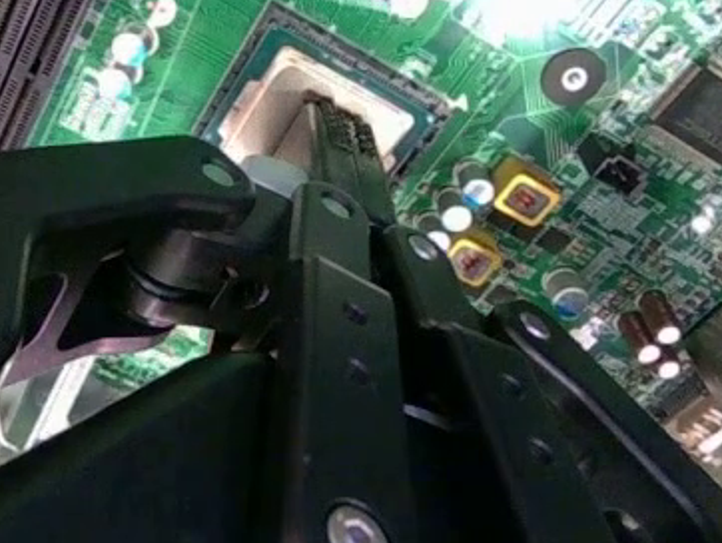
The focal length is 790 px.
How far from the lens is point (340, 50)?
15.0cm

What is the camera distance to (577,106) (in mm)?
162

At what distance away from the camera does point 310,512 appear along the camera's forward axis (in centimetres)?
6.5

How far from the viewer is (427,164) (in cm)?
16.8

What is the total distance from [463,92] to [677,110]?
0.140ft

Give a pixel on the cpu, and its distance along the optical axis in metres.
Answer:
[268, 116], 0.154 metres

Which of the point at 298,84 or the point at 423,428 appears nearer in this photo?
the point at 423,428

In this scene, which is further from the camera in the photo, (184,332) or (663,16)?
(184,332)

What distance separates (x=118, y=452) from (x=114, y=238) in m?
0.036

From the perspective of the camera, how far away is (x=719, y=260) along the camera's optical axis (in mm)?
187

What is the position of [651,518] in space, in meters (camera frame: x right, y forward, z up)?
(0.036, 0.105, -0.030)

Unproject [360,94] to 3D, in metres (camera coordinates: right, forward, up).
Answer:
(0.000, 0.153, 0.035)

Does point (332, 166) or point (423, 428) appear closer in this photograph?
point (423, 428)

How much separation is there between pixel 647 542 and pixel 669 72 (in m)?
0.093

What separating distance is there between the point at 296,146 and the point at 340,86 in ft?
0.048

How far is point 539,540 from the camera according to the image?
0.077m

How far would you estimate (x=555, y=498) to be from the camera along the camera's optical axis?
0.083 m

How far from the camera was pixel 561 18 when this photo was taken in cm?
15.1
